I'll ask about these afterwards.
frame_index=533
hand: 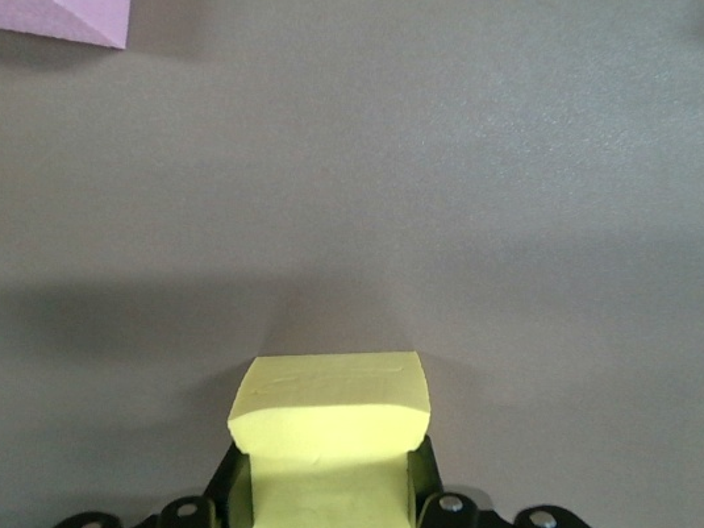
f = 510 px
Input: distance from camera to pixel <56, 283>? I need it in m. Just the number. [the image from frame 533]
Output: 0.198
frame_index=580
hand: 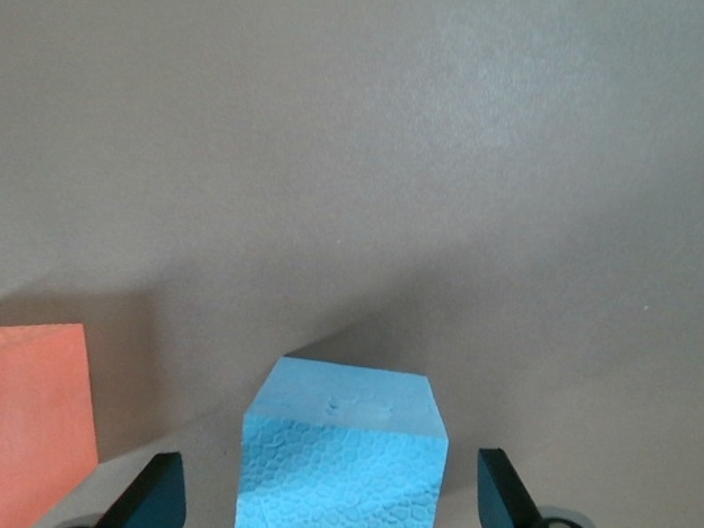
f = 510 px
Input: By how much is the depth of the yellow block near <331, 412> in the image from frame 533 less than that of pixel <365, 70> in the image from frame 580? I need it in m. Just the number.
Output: 0.056
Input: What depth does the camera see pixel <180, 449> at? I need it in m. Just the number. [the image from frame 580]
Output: 0.210
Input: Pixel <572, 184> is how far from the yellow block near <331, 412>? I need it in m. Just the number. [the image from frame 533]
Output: 0.125
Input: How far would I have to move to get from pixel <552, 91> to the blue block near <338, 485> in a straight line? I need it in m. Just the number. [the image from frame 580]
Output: 0.158
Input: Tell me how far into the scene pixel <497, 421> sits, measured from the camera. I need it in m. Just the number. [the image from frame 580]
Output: 0.203
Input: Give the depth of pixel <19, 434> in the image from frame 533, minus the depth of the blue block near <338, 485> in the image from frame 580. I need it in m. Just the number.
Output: 0.063
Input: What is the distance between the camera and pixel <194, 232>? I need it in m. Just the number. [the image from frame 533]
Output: 0.195
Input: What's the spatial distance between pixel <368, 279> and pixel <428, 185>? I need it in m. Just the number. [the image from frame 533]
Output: 0.042
